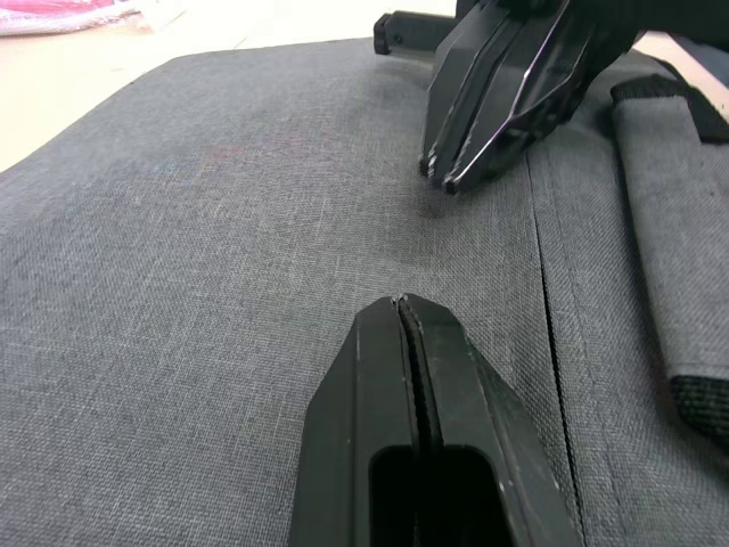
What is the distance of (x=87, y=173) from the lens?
146 millimetres

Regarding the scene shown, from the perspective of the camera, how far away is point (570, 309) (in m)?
0.093

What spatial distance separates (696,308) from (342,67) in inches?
6.23

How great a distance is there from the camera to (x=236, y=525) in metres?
0.073

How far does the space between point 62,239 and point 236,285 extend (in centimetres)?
5.6

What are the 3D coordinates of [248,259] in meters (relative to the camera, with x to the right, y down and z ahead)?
(-0.029, -0.003, 0.114)

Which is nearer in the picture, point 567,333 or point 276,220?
point 567,333

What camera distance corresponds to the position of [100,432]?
85 millimetres

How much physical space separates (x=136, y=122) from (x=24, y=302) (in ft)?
0.306

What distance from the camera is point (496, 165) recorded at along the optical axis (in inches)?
4.63

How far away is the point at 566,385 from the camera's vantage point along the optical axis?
0.081 m

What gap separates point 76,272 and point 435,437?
0.335 feet

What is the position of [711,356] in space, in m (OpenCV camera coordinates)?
(0.063, 0.015, 0.080)

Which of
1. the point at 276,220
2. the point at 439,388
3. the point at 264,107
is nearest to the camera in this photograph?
the point at 439,388

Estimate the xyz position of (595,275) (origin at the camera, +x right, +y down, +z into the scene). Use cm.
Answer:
(5.1, 0.1, 9.9)

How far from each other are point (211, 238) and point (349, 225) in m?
0.037

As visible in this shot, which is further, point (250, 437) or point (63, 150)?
point (63, 150)

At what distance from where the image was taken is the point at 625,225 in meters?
0.111

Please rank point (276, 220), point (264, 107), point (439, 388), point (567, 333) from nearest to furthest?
point (439, 388), point (567, 333), point (276, 220), point (264, 107)

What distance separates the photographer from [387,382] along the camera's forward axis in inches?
2.60

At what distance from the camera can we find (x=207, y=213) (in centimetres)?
12.7

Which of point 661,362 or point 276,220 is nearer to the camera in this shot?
point 661,362

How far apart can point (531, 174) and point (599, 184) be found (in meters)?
0.018
